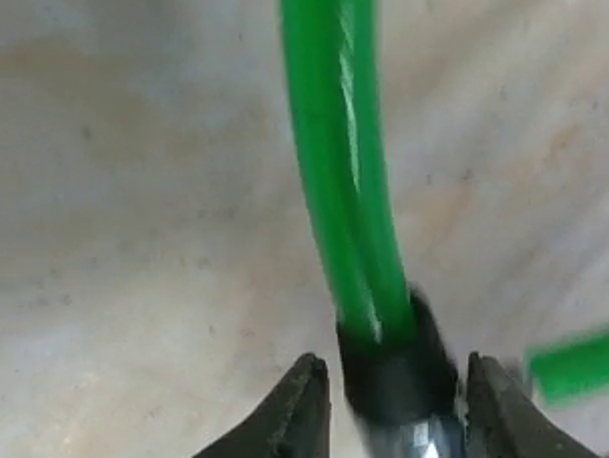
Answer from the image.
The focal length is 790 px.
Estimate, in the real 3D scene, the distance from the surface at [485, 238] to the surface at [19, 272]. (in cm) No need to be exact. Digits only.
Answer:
14
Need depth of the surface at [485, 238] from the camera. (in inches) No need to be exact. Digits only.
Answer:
9
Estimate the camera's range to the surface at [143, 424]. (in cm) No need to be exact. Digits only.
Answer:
19
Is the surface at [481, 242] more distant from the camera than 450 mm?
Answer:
no
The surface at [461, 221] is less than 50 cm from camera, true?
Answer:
yes
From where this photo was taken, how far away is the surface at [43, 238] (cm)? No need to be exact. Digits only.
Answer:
14
